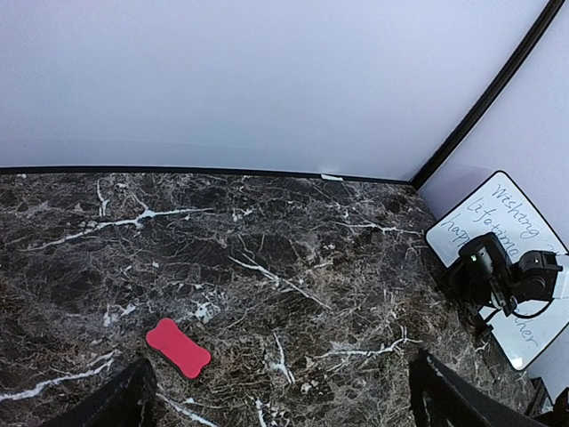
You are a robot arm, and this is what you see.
Find the real distance, not the image one, between point (451,141) and point (505,70). (Unit: m) Answer in JSON.
Answer:
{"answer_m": 0.279}
Depth check: which is nearer the camera, point (435,282) or point (174,36)? Answer in JSON.
Answer:
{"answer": "point (174,36)"}
Camera distance of point (213,393), in m? Answer in JSON.
Answer:
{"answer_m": 0.292}
Which is the more faraway one, point (188,265) or point (505,70)? Answer in JSON.
Answer:
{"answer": "point (505,70)"}
Depth reading at point (451,141), in m? Answer in JSON.
Answer:
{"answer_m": 0.795}
how far point (188,265) from point (435,282)
(Unit: m) Answer in JSON.
Answer:
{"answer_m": 0.510}
What distance is point (221,307) from the camera at, in m? Answer in JSON.
Answer:
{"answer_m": 0.368}
